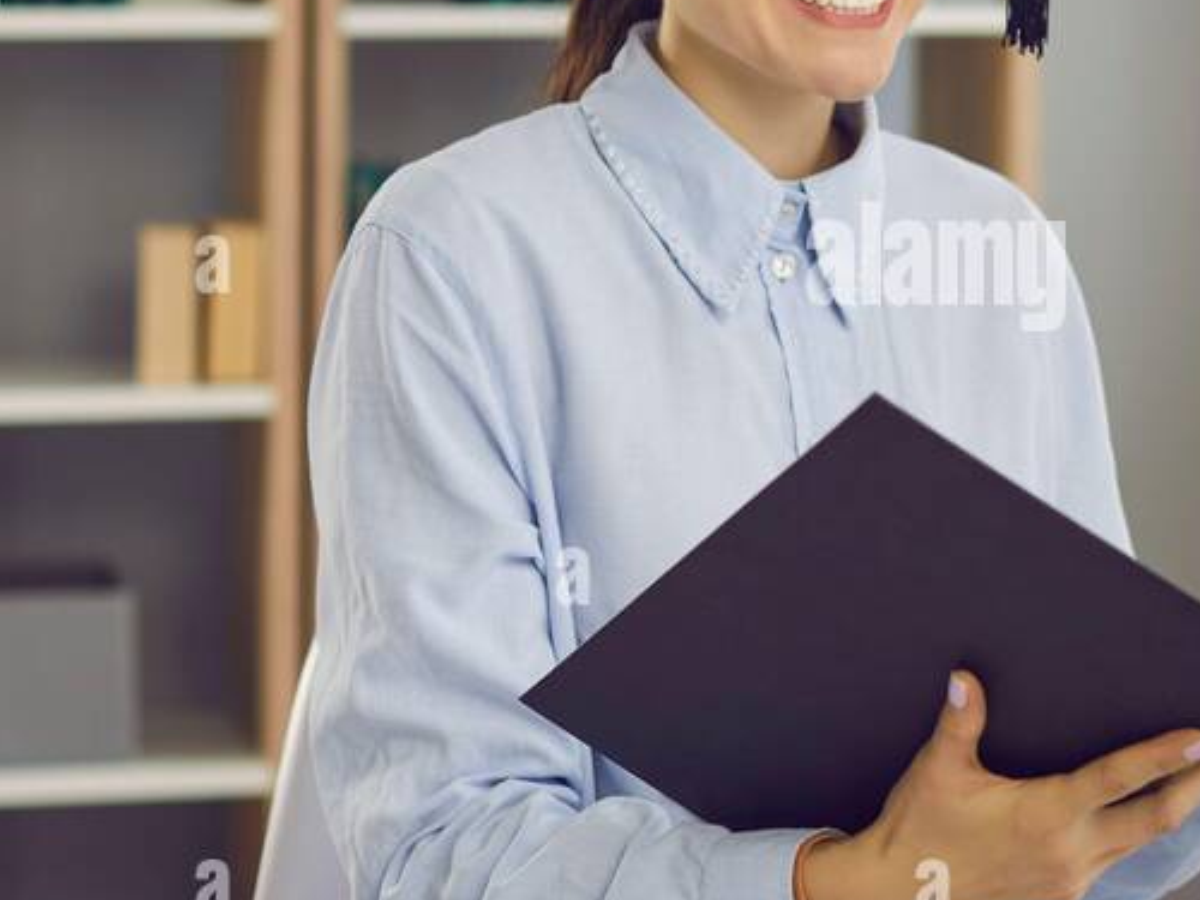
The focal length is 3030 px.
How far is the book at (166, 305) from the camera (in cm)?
325.4
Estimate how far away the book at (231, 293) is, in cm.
326.8
